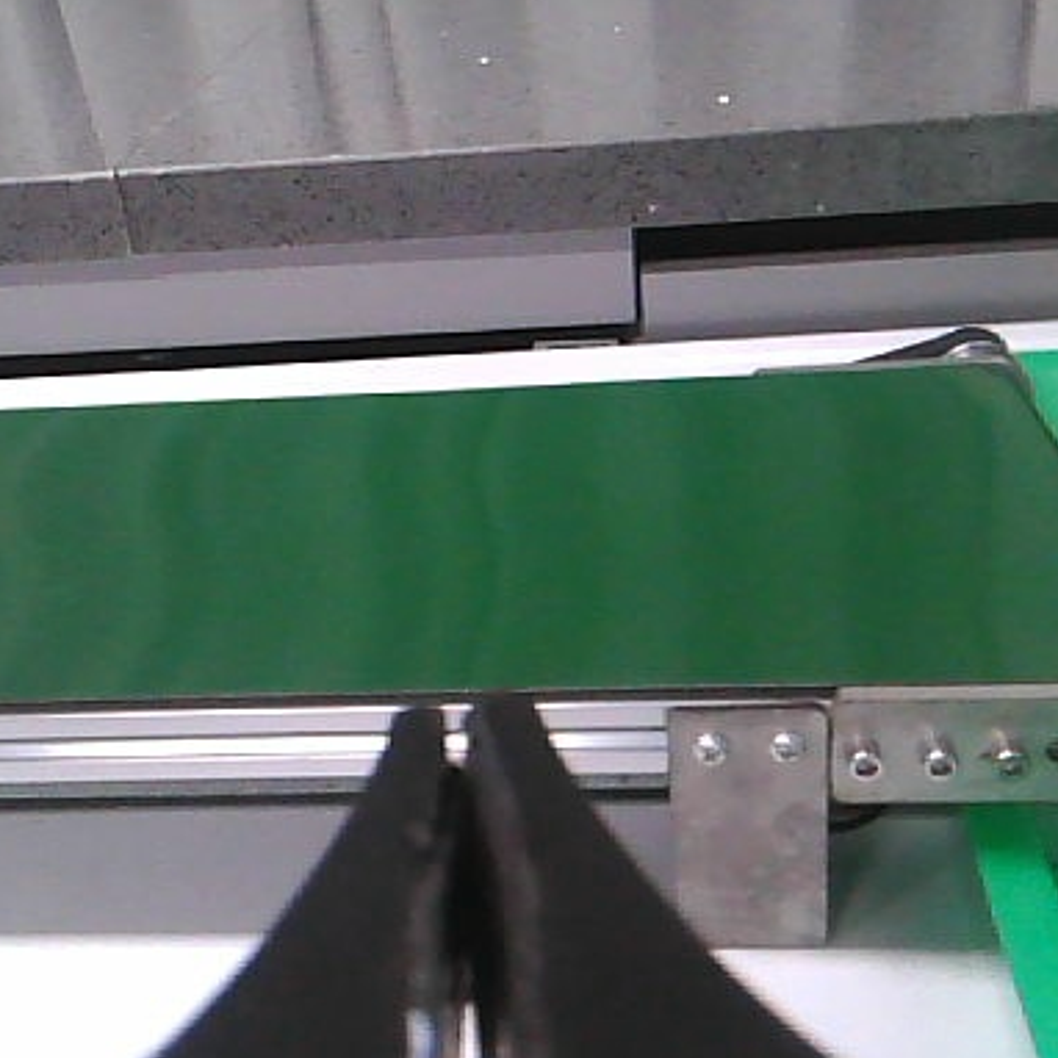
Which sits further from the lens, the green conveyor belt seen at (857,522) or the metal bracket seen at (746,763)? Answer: The green conveyor belt.
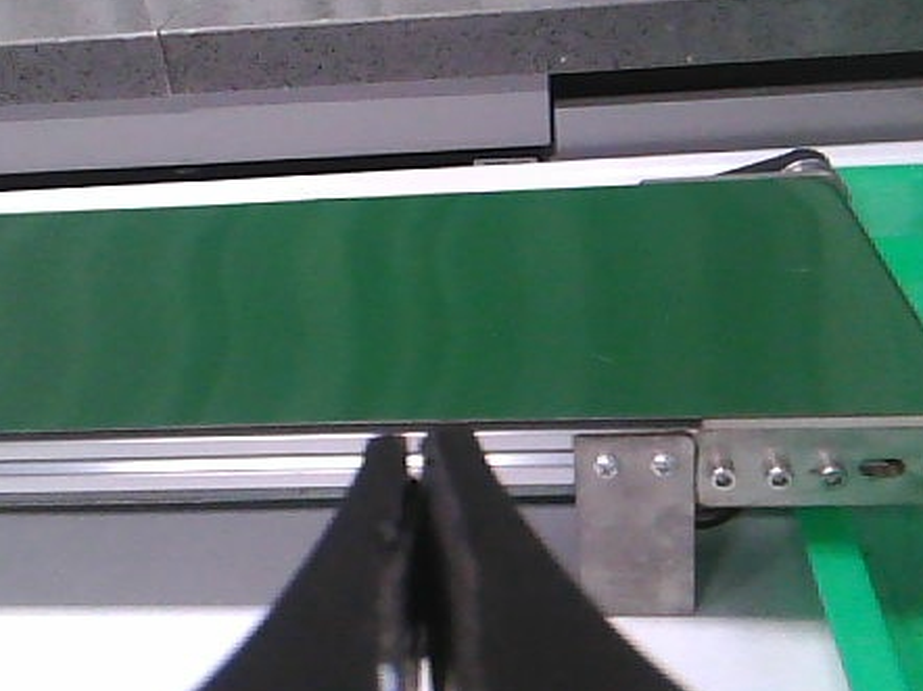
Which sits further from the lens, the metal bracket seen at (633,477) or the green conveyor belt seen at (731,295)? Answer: The green conveyor belt.
